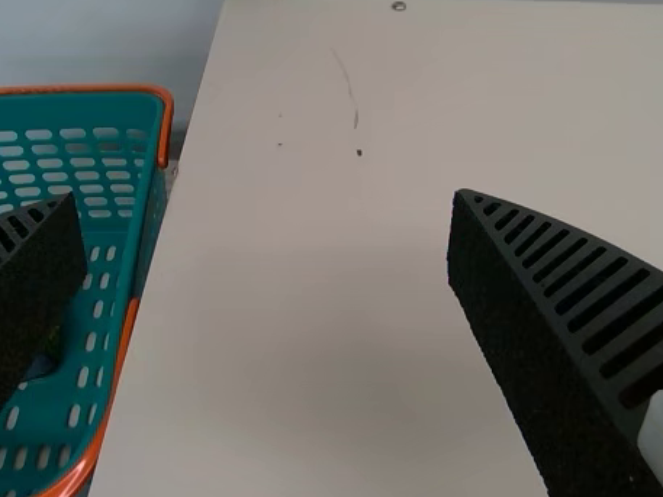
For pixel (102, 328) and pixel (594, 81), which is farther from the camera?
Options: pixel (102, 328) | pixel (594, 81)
pixel (102, 328)
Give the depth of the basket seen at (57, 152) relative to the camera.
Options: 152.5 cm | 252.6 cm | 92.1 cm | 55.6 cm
55.6 cm
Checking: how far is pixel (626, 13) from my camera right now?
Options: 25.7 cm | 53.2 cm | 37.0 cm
53.2 cm
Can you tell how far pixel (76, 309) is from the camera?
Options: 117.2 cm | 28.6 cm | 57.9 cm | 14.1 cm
57.9 cm
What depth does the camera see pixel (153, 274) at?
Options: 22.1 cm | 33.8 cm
33.8 cm
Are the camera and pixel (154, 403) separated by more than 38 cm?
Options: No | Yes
No
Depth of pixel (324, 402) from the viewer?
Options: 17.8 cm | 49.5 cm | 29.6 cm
29.6 cm
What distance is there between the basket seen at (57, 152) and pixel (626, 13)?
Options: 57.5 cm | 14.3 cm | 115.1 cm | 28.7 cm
57.5 cm
